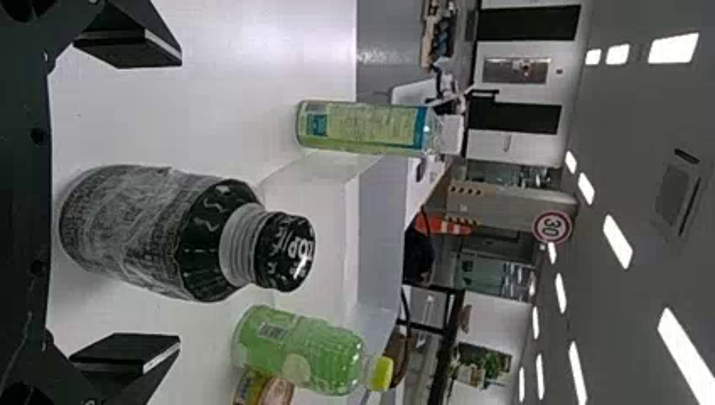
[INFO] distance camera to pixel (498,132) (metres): 8.69
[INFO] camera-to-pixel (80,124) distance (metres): 0.20
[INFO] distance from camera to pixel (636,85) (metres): 4.80
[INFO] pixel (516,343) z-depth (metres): 8.96
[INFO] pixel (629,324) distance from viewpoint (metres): 4.07
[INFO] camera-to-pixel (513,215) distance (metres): 7.35
